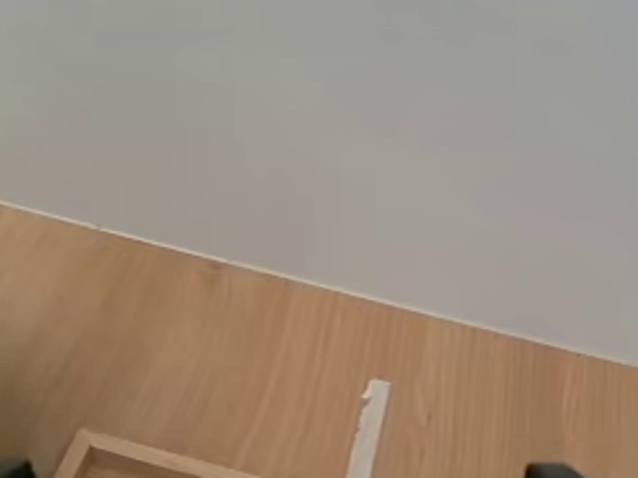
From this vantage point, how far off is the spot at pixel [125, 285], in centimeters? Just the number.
49.9
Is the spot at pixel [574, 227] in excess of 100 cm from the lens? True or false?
false
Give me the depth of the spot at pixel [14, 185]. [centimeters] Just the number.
52.4
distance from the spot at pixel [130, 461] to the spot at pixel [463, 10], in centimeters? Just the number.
25.2
